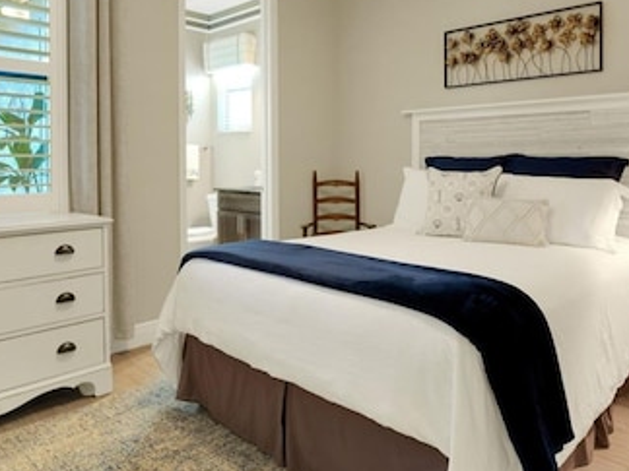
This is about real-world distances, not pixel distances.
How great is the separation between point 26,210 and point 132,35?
1.21 m

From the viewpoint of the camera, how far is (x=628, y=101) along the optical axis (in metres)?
2.80

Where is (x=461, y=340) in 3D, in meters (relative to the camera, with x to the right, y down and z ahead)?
(0.41, 0.28, 1.48)

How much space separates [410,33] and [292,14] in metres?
0.99

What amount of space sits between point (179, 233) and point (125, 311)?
0.61m

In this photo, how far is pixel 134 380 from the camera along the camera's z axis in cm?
301

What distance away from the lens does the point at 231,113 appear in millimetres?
5907

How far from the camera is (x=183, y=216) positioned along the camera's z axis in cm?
361

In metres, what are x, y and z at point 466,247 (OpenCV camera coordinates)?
(0.75, 0.04, 2.56)

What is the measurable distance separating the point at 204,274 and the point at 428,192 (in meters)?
1.44

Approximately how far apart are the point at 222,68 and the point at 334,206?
8.13 feet

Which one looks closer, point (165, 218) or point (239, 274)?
point (239, 274)

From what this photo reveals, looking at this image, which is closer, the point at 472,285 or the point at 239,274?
the point at 472,285

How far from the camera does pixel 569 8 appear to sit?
2991 mm

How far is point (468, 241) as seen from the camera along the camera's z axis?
2.72m

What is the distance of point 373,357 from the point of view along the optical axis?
1.67m

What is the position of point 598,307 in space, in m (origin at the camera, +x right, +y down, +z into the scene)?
(1.11, 0.27, 2.03)

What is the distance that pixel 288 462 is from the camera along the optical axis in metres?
2.09

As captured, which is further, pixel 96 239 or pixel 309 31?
pixel 309 31

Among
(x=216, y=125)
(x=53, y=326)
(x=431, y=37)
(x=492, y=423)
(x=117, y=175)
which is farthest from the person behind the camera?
(x=216, y=125)

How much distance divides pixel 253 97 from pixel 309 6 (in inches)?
63.3

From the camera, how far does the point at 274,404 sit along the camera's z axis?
2137 millimetres

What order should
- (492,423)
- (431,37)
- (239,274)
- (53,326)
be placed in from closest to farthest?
(492,423)
(239,274)
(53,326)
(431,37)
